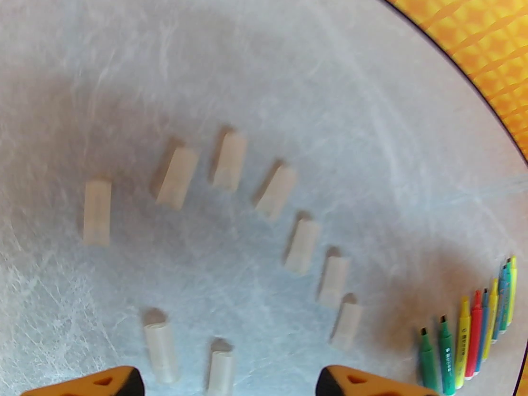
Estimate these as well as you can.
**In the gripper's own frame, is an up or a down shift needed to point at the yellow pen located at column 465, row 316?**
down

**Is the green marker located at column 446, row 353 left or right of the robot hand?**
right

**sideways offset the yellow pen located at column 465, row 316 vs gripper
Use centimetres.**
29.7 to the right

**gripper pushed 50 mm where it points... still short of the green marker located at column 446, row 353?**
yes

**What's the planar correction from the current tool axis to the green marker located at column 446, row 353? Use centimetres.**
25.6 to the right, 16.7 down

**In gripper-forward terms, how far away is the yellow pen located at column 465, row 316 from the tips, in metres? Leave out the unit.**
0.120

